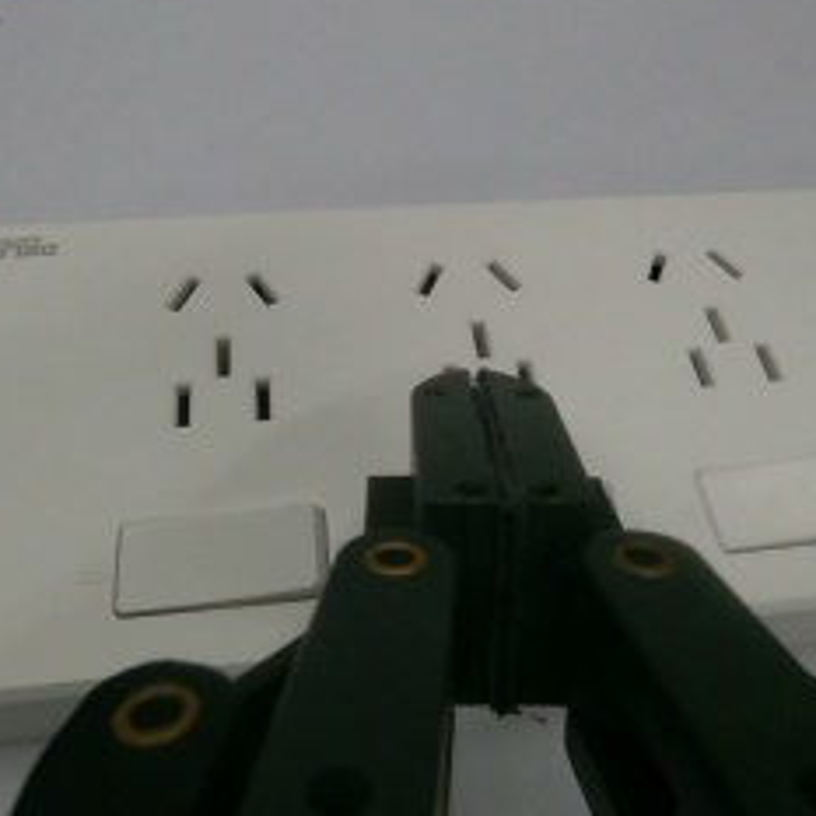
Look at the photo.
Could a parallel gripper set to 1 inch close around the switch at x=218, y=562?
Answer: yes
how long is the switch at x=218, y=562
In inches, please. Roughly is fine.
Answer: approximately 1 inch
